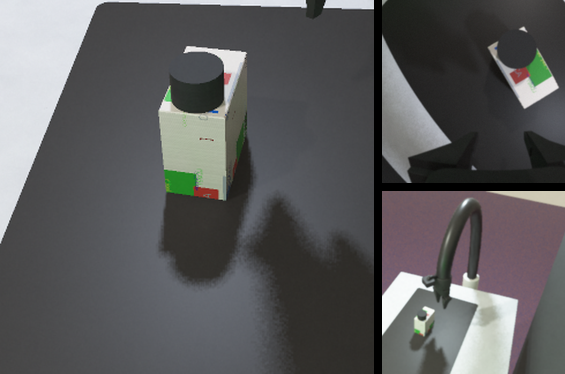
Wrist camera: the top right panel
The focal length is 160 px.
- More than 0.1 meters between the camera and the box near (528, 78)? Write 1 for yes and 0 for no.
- 1
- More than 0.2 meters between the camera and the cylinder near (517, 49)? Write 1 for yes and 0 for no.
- 0
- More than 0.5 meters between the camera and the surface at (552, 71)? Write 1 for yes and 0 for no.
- 0
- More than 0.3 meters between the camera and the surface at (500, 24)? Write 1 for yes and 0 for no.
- 0
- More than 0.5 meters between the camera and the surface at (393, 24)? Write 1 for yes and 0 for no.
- 0
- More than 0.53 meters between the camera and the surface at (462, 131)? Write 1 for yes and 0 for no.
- 0
